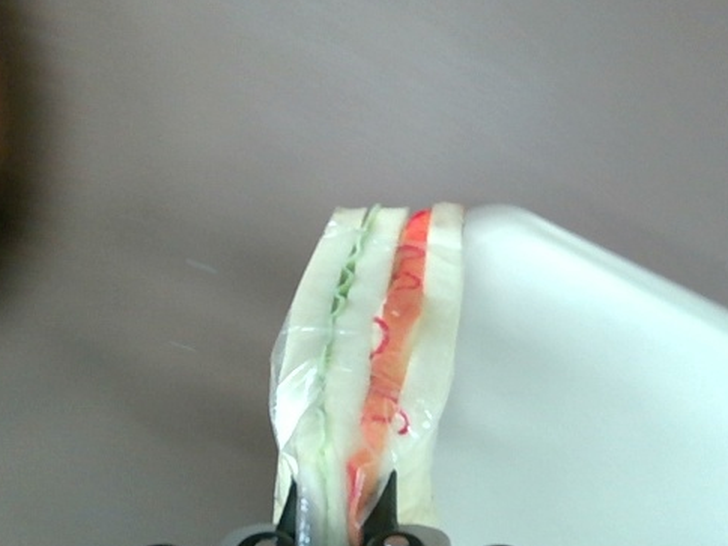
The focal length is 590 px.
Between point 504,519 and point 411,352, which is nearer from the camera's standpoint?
point 411,352

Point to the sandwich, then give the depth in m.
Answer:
(366, 379), 0.143 m

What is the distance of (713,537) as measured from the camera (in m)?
0.290

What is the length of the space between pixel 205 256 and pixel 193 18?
11.0cm

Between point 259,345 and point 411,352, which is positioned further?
point 259,345

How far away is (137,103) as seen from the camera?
11.27 inches

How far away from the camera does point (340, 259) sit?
17.6 cm

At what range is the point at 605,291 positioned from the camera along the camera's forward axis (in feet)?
0.908

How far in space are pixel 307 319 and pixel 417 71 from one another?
16.0 cm

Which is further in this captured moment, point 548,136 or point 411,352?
point 548,136

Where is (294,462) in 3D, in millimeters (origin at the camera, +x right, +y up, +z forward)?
(-16, -44, 132)

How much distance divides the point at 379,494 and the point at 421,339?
4.3cm

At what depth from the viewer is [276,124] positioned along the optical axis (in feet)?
0.928

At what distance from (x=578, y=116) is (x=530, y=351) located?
0.113m

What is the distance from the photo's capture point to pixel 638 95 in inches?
10.47

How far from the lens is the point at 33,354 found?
0.311 m

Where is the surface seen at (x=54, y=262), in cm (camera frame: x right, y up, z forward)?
(-15.6, 0.5, 30.2)

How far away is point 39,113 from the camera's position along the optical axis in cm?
29.0
